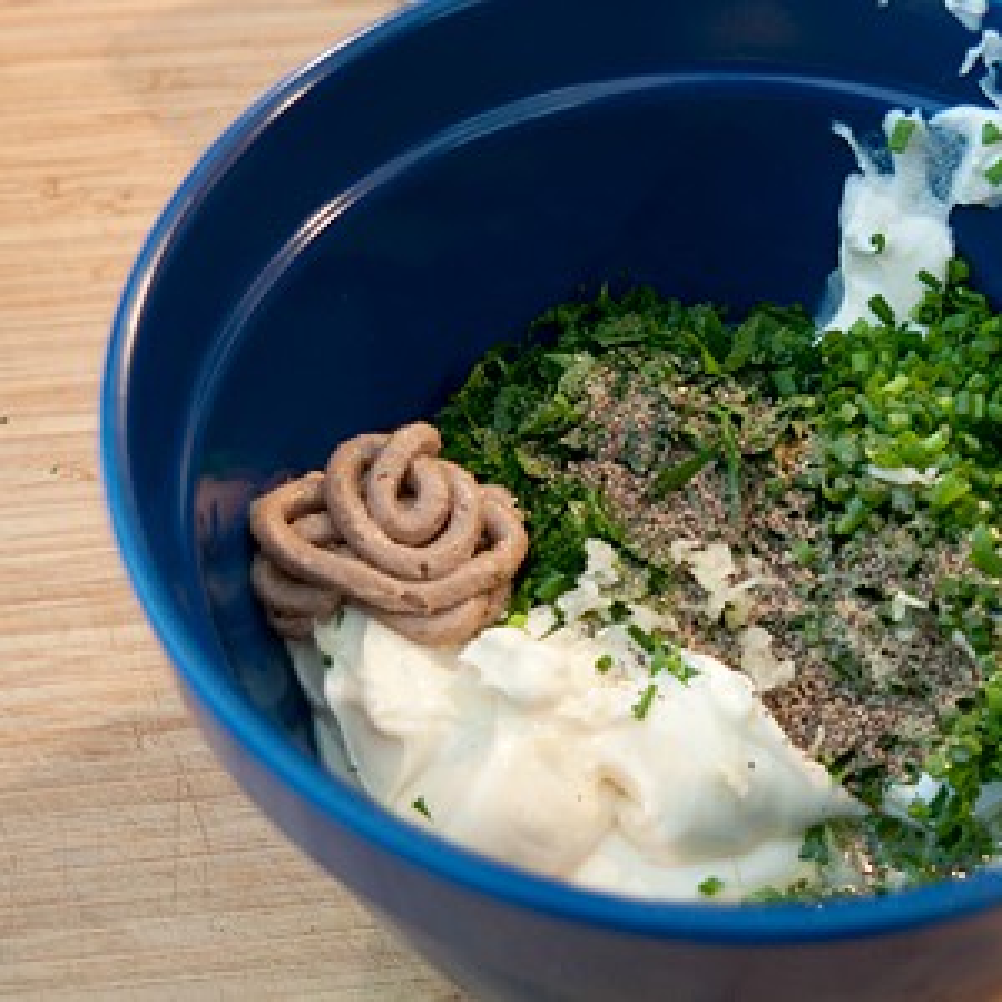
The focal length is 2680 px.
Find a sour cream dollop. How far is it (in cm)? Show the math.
Position in the image: (572, 756)
Edges: (305, 676), (853, 809)
Apparent size = √((853 − 305)² + (809 − 676)²) = 564 px
Physical size ≈ 9.0 cm
Depth = focal length × physical size / apparent size = 2680 × 9.0 / 564 = 42.8 cm
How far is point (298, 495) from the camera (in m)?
0.446
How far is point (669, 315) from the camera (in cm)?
49.2
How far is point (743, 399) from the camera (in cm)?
47.9
